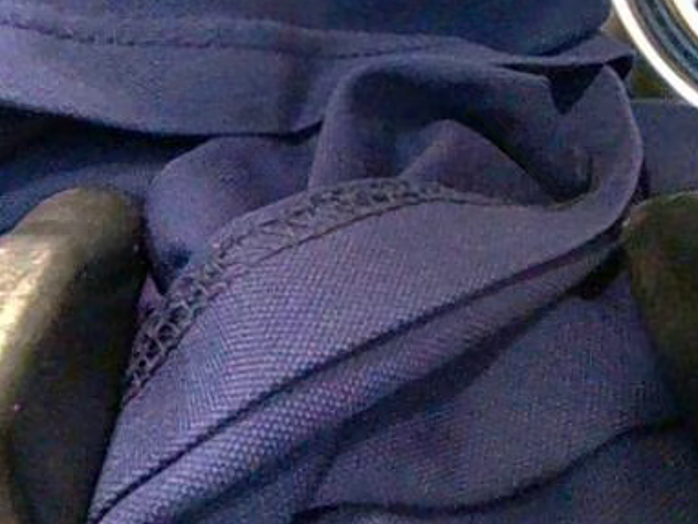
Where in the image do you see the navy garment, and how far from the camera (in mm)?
[425,160], 106 mm

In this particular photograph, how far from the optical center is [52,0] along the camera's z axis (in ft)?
0.295

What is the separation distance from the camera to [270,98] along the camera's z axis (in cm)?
10.8

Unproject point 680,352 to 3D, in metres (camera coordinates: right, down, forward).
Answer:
(0.039, 0.010, 0.091)

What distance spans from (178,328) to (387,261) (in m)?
0.023

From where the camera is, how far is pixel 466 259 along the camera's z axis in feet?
0.274

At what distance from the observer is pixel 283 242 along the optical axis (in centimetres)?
7.8

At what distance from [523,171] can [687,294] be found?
3.7cm

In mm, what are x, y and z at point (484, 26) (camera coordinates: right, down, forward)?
(25, -45, 141)

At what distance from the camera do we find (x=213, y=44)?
0.103 meters

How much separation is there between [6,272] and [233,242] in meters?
0.024

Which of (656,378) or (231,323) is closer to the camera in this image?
(231,323)

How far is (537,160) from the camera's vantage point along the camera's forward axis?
11.9cm

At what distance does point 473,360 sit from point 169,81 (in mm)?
54

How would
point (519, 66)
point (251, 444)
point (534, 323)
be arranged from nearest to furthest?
point (251, 444) → point (534, 323) → point (519, 66)

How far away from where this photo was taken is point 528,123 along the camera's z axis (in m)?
0.118

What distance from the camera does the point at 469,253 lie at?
85mm

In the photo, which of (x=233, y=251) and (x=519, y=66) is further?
(x=519, y=66)
